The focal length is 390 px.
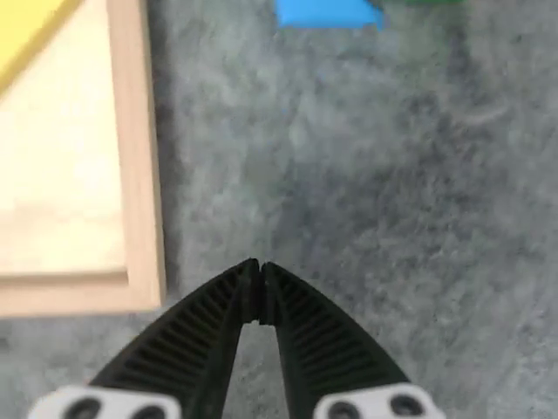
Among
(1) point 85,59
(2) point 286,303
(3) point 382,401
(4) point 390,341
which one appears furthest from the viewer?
(4) point 390,341

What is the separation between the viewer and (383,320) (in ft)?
0.50

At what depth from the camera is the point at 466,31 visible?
0.14 metres

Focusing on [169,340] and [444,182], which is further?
[444,182]

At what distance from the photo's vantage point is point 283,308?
106mm

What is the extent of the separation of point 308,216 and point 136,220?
60 mm

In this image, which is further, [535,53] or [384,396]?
[535,53]

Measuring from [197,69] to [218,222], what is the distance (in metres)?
0.05

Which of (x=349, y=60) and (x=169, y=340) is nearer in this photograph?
(x=169, y=340)

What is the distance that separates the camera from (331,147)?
5.55 inches

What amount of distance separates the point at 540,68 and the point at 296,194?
9.8 cm

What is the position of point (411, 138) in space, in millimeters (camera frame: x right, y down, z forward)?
(49, -24, 142)

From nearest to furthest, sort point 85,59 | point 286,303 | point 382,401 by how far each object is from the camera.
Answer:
1. point 382,401
2. point 286,303
3. point 85,59

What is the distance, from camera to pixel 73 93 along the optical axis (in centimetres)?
13.1

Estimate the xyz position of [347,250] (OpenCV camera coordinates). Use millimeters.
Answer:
(27, 17, 147)

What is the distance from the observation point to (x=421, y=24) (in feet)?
0.45

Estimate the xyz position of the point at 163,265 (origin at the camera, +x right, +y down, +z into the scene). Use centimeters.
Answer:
(-4.0, 2.1, 14.0)

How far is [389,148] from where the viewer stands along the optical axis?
0.467ft

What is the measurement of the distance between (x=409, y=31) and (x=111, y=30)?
9.8cm

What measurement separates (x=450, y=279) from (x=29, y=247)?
0.15 m

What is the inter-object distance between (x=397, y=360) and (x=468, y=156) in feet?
0.27

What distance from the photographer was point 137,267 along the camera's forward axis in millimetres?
135

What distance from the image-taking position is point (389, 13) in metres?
0.14
